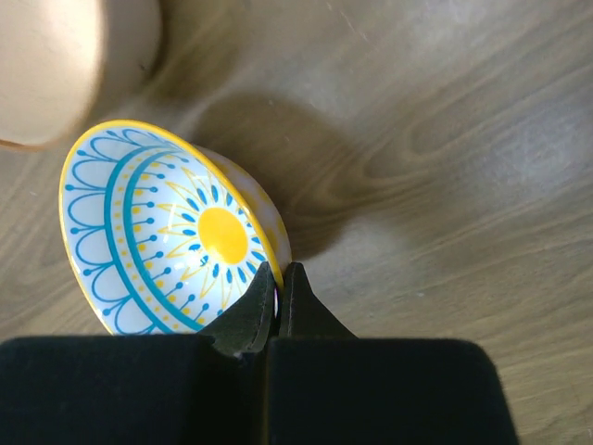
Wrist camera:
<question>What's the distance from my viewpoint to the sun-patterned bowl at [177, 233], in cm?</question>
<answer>The depth is 20 centimeters.</answer>
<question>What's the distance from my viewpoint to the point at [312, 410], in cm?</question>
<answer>The depth is 3 centimeters.</answer>
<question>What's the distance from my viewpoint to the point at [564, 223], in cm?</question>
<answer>The depth is 15 centimeters.</answer>
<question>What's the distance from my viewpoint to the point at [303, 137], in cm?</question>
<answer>The depth is 18 centimeters.</answer>
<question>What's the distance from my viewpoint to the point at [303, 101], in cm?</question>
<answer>The depth is 17 centimeters.</answer>
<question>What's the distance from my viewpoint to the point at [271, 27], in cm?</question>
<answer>The depth is 16 centimeters.</answer>
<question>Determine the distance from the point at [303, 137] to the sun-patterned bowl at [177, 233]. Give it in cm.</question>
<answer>9 centimeters</answer>
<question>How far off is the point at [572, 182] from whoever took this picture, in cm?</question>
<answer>It's 15 centimeters away.</answer>
